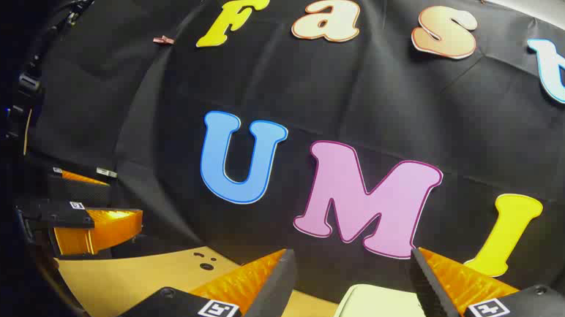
Input: please estimate depth for point (512,52)
A) 36 centimetres
B) 21 centimetres
Output: A
Input: Which is further off, point (394,296) or point (437,58)?
A) point (437,58)
B) point (394,296)
Output: A
Input: Say how far point (394,296) is from point (479,50).
A) 19 centimetres
B) 75 centimetres
C) 149 centimetres
D) 38 centimetres
Output: B
Input: How far would I have to move to get from point (210,240) to point (512,52) in a straight line?
A) 234 centimetres
B) 130 centimetres
Output: B
